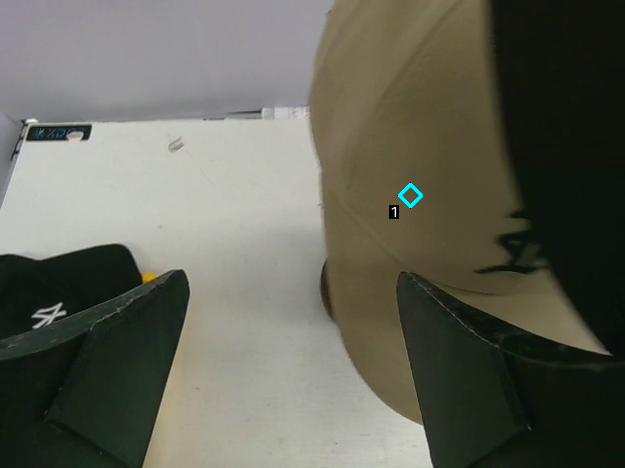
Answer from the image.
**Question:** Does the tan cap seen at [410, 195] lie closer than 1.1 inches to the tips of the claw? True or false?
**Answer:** False.

